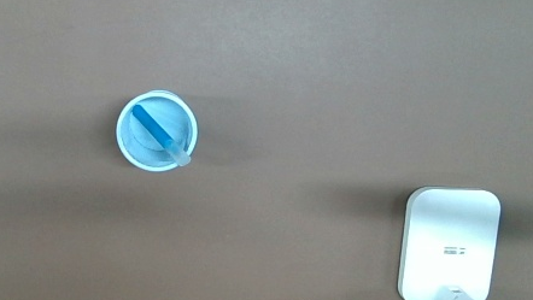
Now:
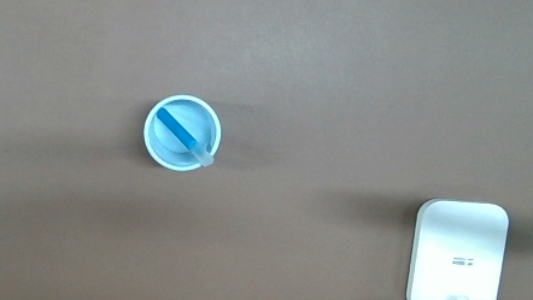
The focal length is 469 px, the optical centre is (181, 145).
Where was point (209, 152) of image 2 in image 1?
[185, 151]
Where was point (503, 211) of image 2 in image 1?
[495, 197]
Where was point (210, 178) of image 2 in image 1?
[190, 176]
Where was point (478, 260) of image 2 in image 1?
[470, 249]
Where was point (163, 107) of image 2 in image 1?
[138, 104]
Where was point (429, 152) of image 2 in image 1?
[417, 139]
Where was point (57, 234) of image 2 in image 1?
[35, 239]
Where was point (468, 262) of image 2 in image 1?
[460, 250]
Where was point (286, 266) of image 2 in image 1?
[273, 263]
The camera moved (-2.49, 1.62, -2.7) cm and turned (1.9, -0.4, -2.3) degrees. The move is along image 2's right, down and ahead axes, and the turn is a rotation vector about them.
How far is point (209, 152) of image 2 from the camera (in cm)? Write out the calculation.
Same point in image 1: (185, 151)
Lens distortion: small
Corrected for the turn = (185, 151) rotated by (-1.9, 0.4, 2.3) degrees = (188, 167)
Disparity in x = 188 - 209 = -21 px
Pixels from centre = 188 - 181 = 7 px
Depth = (focal length · move right - pixels from centre · move ahead) / disparity = (469 · (-2.49) - 7 · (-2.7)) / (-21) = (-1167.81 - (-18.9)) / (-21) = -1148.91 / (-21) = 54.7 cm
